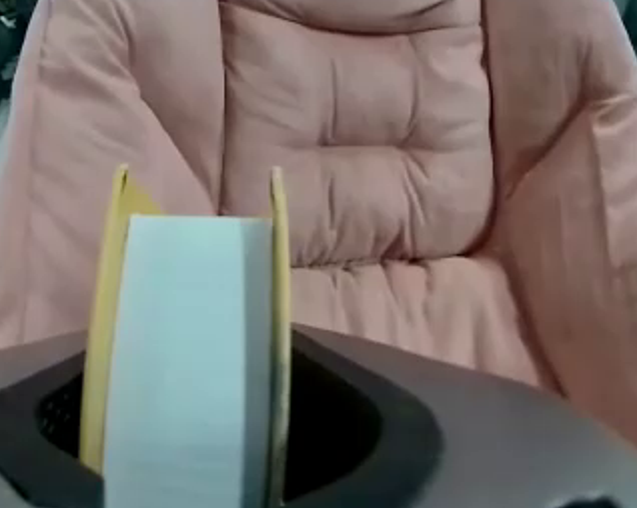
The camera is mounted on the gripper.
farther target (the point at <201, 45>, the point at <423, 331>) ... The point at <423, 331>.
farther from camera (the point at <119, 81> vs the point at <435, 117>) ... The point at <435, 117>.
the point at <127, 103> depth (from camera) ... 0.161 m.
sensor-to-point at <363, 197> distance ... 0.364 m.
